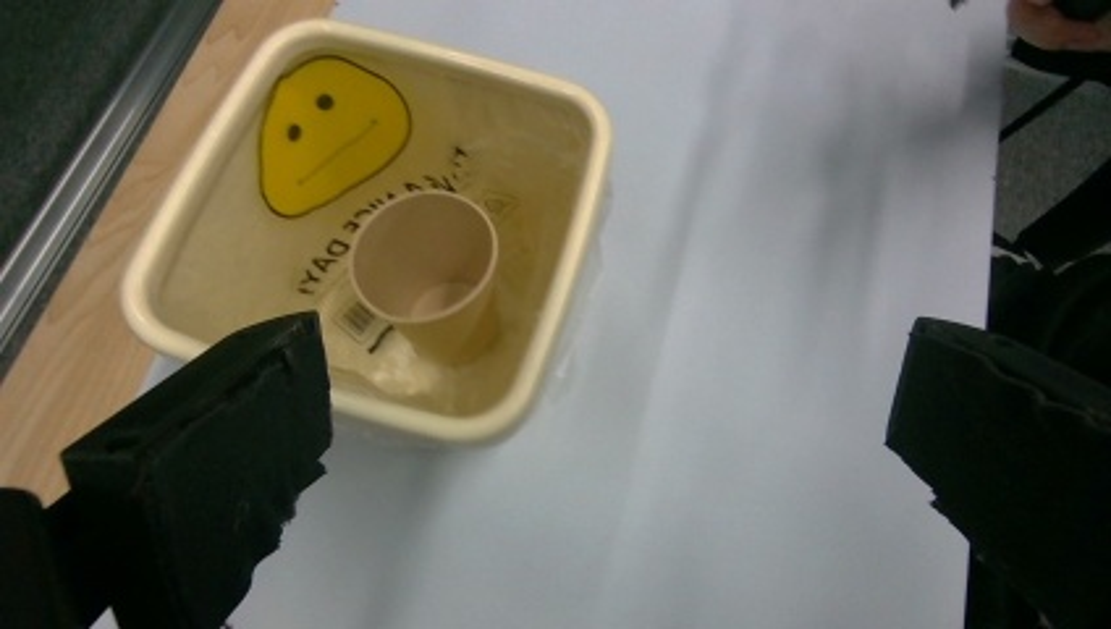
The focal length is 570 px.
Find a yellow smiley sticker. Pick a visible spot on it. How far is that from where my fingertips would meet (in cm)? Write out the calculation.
Where the fingertips would meet: at (604, 352), depth ≈ 11.4 cm
Yellow smiley sticker: at (328, 127), depth ≈ 28.0 cm
Ahead = object depth - fingertip depth = 28.0 - 11.4 = 16.6 cm
Right of the fingertips ≈ -12.2 cm
Down from the fingertips ≈ -10.0 cm
Distance = √(ahead² + right² + down²) = √(16.6² + (-12.2)² + (-10.0)²) = 22.9 cm
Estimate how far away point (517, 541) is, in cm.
32.2
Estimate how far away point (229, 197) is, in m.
0.243
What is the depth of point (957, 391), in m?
0.076
